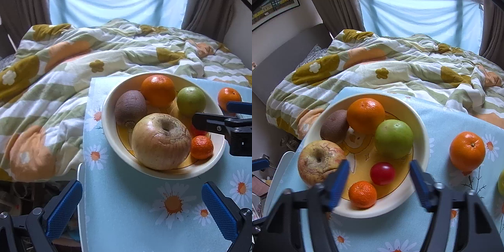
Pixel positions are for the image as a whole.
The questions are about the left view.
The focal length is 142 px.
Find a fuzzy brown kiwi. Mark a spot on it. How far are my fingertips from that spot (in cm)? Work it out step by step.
Where the fingertips would meet: pixel (142, 177), depth ≈ 13.1 cm
Fuzzy brown kiwi: pixel (130, 108), depth ≈ 19.5 cm
Ahead = object depth - fingertip depth = 19.5 - 13.1 = 6.4 cm
Right of the fingertips ≈ -1.7 cm
Down from the fingertips ≈ -8.0 cm
Distance = √(ahead² + right² + down²) = √(6.4² + (-1.7)² + (-8.0)²) = 10.4 cm
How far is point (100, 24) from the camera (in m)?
0.948
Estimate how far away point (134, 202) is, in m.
0.177
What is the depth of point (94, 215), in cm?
16.1
